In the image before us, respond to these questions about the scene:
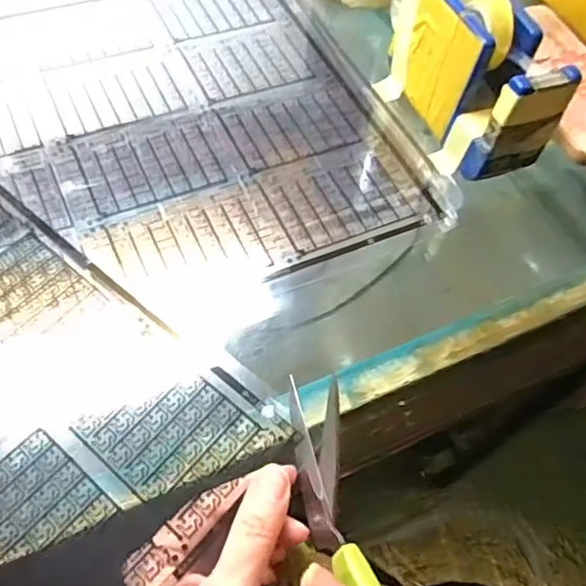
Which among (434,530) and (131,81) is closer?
(131,81)

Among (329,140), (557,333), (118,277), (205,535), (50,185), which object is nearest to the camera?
(205,535)

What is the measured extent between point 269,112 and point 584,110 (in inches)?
9.14

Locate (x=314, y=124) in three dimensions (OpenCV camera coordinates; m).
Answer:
(0.015, -0.118, 0.431)

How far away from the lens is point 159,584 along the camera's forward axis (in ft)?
0.82

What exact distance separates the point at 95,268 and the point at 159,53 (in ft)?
0.67

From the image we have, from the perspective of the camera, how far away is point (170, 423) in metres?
0.29

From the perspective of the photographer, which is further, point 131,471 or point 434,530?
point 434,530

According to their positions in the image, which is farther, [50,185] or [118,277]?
[50,185]

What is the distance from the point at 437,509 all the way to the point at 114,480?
933 millimetres

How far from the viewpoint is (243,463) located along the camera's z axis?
0.909 feet

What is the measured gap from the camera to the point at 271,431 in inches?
11.19

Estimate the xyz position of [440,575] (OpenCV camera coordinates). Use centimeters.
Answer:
(25.8, 50.0, 103.3)

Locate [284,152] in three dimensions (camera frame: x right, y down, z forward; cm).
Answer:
(-0.6, -9.5, 41.3)

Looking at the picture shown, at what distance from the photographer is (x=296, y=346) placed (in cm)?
34.2

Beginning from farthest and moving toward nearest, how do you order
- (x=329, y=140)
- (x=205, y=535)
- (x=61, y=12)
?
1. (x=61, y=12)
2. (x=329, y=140)
3. (x=205, y=535)

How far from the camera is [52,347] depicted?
1.031 feet

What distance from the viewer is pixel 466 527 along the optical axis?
1.08 meters

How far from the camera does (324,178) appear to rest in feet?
1.31

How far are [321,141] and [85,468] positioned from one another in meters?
0.27

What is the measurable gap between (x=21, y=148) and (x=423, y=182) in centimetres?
26.8

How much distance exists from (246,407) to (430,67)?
0.894ft

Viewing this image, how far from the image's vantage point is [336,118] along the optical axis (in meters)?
0.44
